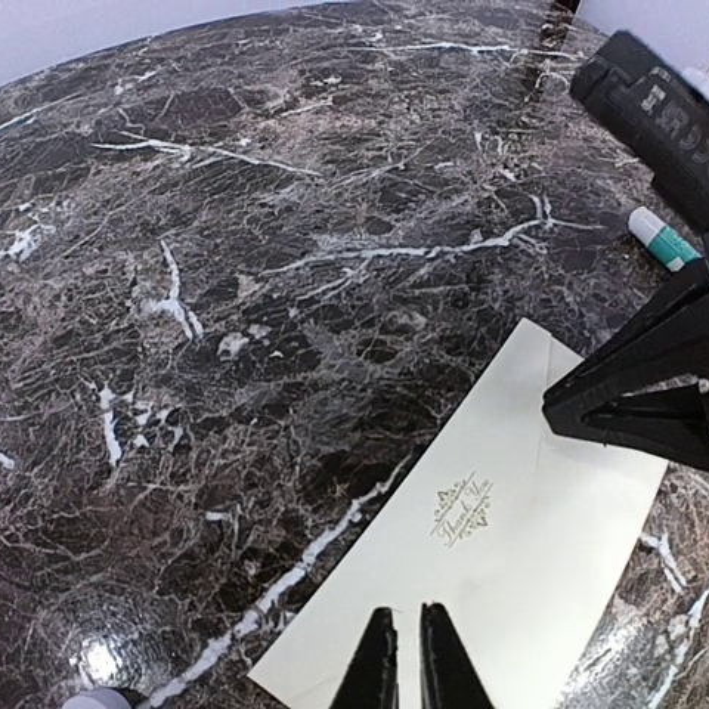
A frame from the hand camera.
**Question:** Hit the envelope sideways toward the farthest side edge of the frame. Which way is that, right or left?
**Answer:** left

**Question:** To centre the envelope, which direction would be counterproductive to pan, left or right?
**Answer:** left

